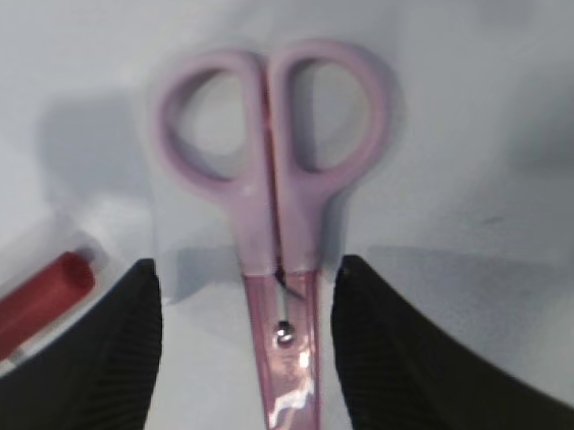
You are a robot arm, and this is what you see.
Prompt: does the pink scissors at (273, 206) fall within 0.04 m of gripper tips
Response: Yes

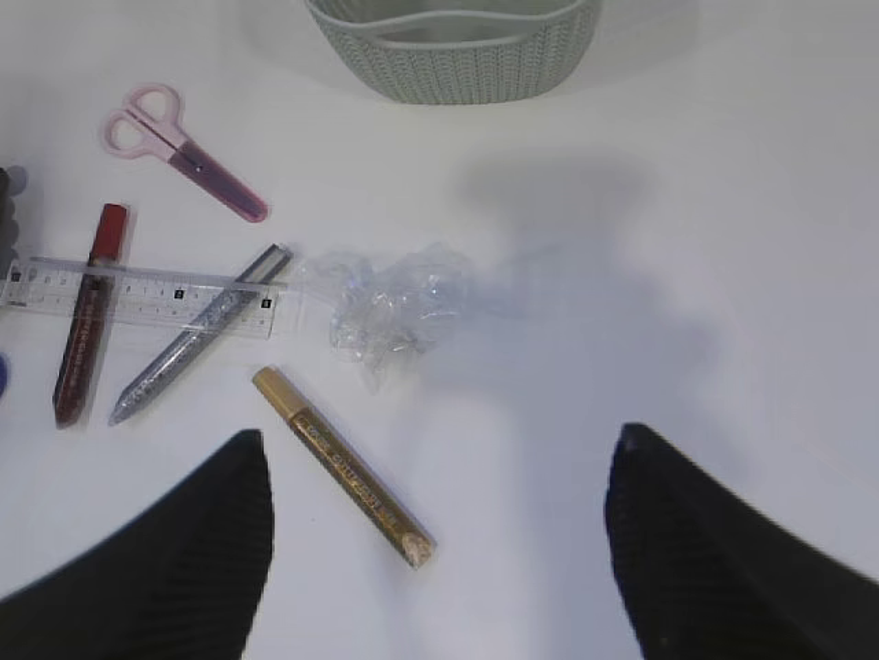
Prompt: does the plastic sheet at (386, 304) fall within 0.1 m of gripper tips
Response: No

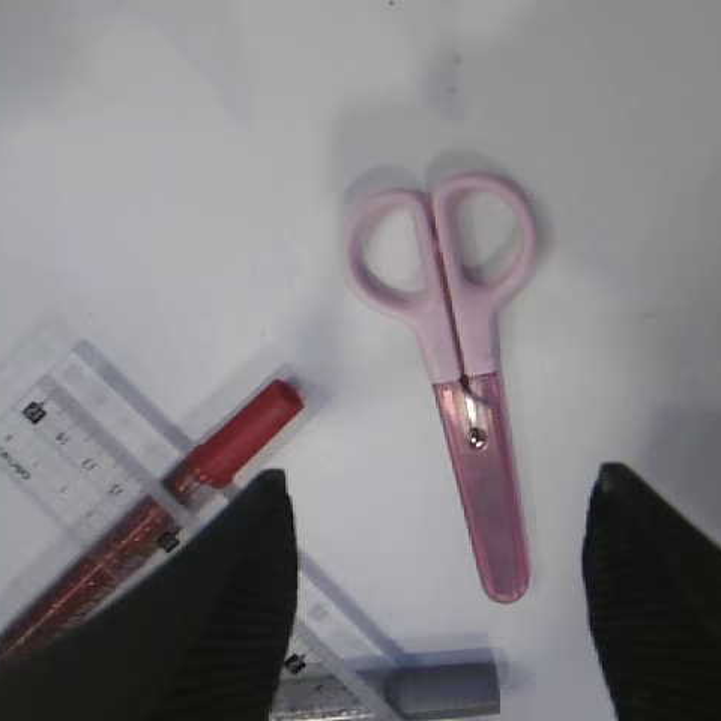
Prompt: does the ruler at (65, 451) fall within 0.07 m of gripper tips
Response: No

